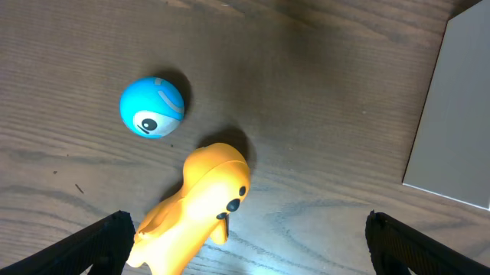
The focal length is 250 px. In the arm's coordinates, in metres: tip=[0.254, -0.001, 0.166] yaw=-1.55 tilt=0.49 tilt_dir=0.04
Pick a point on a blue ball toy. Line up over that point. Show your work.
Blue ball toy: pixel (151, 101)
Where the gripper would land: (247, 180)
Error right in the picture ≈ -0.085 m
Error up in the picture ≈ 0.069 m
Picture right, in the arm's axes = (cos(yaw), sin(yaw)) = (cos(-1.55), sin(-1.55)) = (0.021, -1.000)
Picture up, in the arm's axes = (-sin(yaw), cos(yaw)) = (1.000, 0.021)
Move = error right × picture right + error up × picture up = -0.085 × (0.021, -1.000) + 0.069 × (1.000, 0.021) = (0.067, 0.086) m
Target = tip + move = (0.254, -0.001) + (0.067, 0.086) = (0.321, 0.085) m
Length of the move = √(0.067² + 0.086²) = 0.109 m
Lined up already (within 0.02 m)? 0.109 ≥ 0.02, so no
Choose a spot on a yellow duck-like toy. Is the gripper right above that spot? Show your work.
Yellow duck-like toy: pixel (186, 220)
Where the gripper would land: (247, 180)
Error right in the picture ≈ -0.051 m
Error up in the picture ≈ -0.033 m
Picture right, in the arm's axes = (cos(yaw), sin(yaw)) = (cos(-1.55), sin(-1.55)) = (0.021, -1.000)
Picture up, in the arm's axes = (-sin(yaw), cos(yaw)) = (1.000, 0.021)
Move = error right × picture right + error up × picture up = -0.051 × (0.021, -1.000) + (-0.033) × (1.000, 0.021) = (-0.034, 0.050) m
Target = tip + move = (0.254, -0.001) + (-0.034, 0.050) = (0.220, 0.049) m
Length of the move = √((-0.034)² + 0.050²) = 0.060 m
Lined up (within 0.02 m)? 0.060 ≥ 0.02, so no
